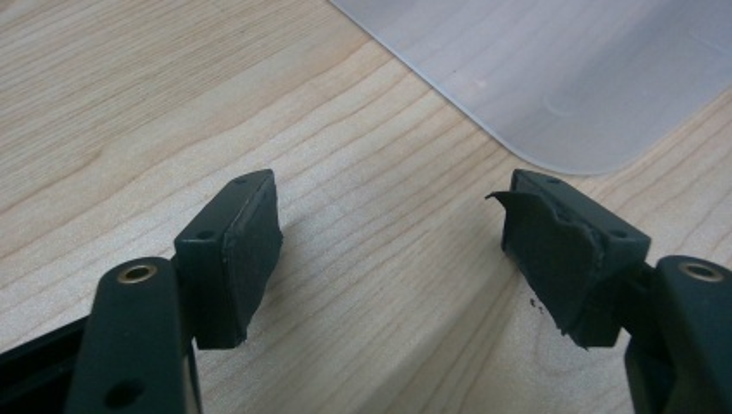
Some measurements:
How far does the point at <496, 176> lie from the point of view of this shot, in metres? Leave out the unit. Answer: 0.118
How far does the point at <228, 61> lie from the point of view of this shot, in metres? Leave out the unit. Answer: 0.136
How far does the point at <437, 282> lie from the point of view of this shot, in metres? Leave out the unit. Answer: 0.104
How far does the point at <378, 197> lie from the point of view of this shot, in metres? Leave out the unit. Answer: 0.114
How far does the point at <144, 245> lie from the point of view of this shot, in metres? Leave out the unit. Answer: 0.107
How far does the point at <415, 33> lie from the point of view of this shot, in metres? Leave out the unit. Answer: 0.143
